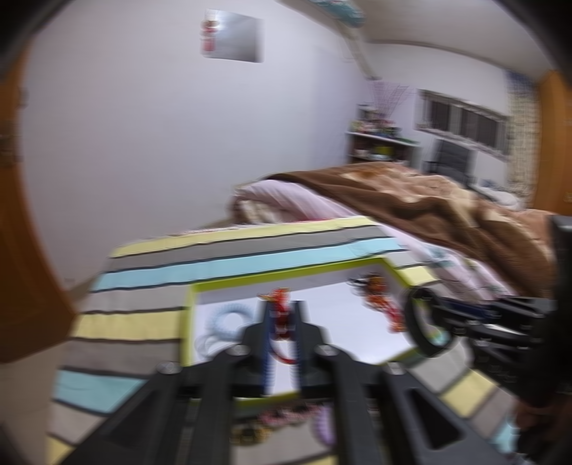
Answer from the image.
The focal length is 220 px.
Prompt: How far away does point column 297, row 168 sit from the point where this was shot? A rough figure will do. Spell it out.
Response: one thousand eight hundred eleven millimetres

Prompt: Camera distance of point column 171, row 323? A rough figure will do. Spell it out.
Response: two hundred thirty-nine millimetres

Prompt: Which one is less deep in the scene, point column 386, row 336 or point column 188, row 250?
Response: point column 386, row 336

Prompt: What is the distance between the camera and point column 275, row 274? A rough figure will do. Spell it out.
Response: two hundred eighty-two millimetres

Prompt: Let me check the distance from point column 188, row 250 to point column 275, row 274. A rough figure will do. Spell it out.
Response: one hundred ninety-two millimetres

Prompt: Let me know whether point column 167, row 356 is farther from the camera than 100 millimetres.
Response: yes

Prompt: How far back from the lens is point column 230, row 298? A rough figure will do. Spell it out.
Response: two hundred seventy-six millimetres

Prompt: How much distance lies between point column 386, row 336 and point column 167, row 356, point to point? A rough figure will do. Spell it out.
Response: two hundred fifty-five millimetres

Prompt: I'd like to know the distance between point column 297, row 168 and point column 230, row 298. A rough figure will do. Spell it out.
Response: one thousand seven hundred twenty-two millimetres

